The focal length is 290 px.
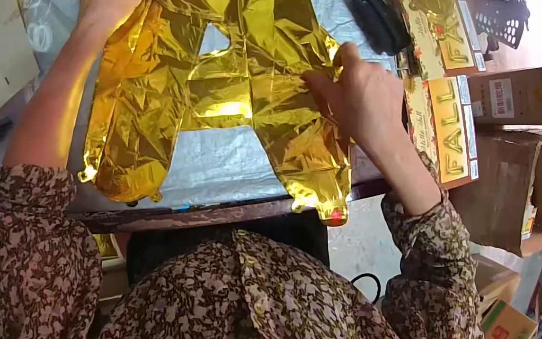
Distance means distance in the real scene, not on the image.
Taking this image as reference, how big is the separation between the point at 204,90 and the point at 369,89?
0.204 meters

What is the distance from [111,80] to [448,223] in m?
0.470

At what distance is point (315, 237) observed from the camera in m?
0.596

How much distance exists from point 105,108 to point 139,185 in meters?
0.112

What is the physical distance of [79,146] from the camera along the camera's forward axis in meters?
0.323

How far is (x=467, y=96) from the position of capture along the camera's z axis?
0.428 metres

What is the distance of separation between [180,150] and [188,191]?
0.054 metres

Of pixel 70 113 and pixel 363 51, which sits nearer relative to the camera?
pixel 70 113

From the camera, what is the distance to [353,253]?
128.2cm

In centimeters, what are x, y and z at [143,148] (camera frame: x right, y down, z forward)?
(-16.1, -2.6, 34.7)

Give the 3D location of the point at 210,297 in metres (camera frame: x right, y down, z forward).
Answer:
(-0.053, 0.120, 0.248)

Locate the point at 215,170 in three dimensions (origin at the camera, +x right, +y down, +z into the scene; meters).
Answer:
(-0.071, 0.001, 0.369)

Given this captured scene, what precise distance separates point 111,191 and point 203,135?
0.143 meters

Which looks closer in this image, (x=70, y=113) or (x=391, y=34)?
(x=70, y=113)

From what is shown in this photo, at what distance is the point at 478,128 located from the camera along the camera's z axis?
1341mm

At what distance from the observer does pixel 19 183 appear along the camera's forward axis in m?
0.200

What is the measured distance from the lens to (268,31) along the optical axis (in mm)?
358

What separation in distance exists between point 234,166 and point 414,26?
1.134 ft

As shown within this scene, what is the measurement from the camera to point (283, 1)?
0.357 meters

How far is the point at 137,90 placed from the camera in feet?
1.111
